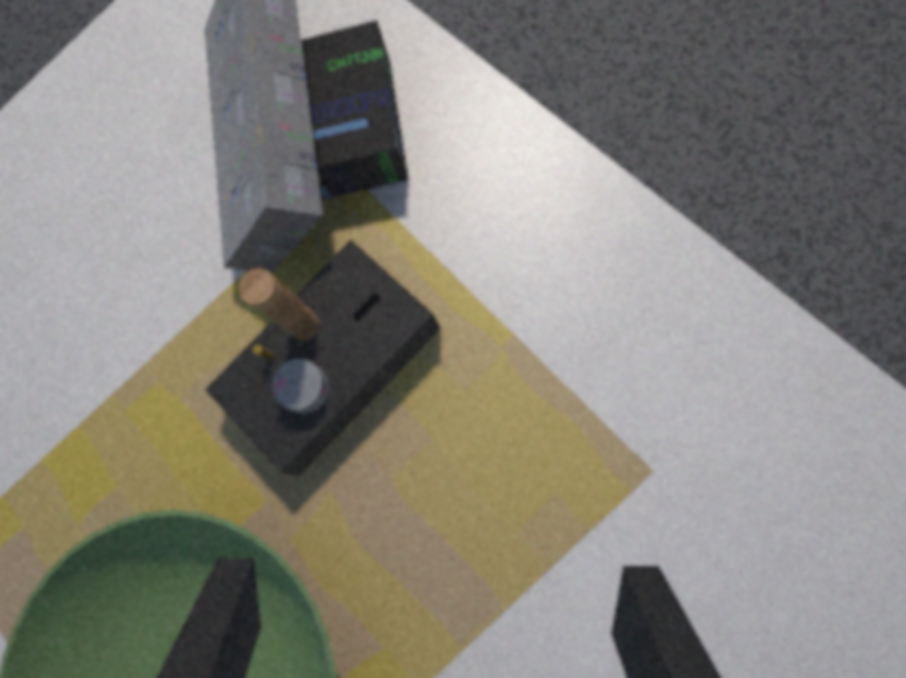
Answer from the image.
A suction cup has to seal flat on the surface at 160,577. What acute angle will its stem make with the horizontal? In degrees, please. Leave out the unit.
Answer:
57
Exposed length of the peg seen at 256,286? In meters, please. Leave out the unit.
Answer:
0.07
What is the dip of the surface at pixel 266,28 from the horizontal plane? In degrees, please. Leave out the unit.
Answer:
42
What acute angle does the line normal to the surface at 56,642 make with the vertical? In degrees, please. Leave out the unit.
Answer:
49
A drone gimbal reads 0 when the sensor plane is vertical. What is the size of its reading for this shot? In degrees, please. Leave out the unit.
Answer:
73
